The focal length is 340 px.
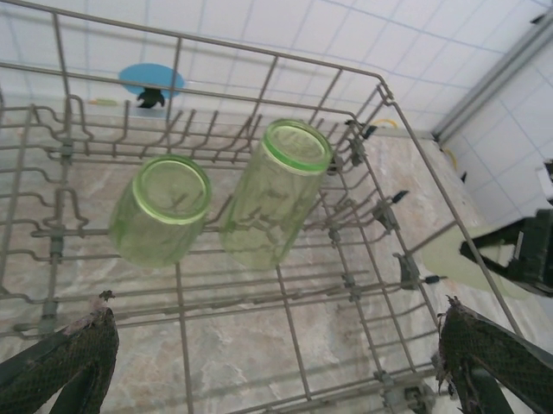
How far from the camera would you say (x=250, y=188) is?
300mm

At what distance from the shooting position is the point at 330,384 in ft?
1.20

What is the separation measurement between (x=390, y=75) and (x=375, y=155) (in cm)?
14.5

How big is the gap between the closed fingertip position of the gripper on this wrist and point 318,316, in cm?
32.7

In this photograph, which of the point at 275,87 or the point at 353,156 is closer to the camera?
the point at 353,156

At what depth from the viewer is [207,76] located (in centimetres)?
50.9

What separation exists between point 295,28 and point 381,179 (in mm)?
282

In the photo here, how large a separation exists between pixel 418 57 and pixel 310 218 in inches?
14.08

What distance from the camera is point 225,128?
20.88 inches

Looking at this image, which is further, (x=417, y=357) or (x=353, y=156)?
(x=353, y=156)

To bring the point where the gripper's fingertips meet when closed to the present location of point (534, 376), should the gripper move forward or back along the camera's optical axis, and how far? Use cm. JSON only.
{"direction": "back", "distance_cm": 3.3}

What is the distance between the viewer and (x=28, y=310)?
306 millimetres

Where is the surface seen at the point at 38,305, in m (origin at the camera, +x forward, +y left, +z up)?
(0.311, 0.220, -0.090)

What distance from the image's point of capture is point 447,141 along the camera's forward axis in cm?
78.1

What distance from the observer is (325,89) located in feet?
1.95

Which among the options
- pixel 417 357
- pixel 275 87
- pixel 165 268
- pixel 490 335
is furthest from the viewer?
pixel 275 87

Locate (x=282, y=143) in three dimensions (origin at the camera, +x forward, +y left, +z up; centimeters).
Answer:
(27.6, -0.5, 5.3)

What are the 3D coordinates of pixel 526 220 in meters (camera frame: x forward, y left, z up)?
(0.297, -0.223, -0.010)

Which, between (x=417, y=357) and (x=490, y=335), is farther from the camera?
(x=417, y=357)

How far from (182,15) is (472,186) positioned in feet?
2.17

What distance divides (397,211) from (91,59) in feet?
1.65

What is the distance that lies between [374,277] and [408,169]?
265mm

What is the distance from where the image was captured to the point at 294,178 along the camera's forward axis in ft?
0.89

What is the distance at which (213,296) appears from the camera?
374mm

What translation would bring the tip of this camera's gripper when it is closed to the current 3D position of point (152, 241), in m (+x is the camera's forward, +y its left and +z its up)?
(0.186, 0.104, 0.005)

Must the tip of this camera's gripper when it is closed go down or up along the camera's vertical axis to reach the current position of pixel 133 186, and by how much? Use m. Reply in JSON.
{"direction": "up", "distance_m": 0.050}

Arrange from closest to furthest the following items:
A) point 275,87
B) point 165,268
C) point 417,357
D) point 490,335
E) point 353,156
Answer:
point 490,335 → point 165,268 → point 417,357 → point 353,156 → point 275,87
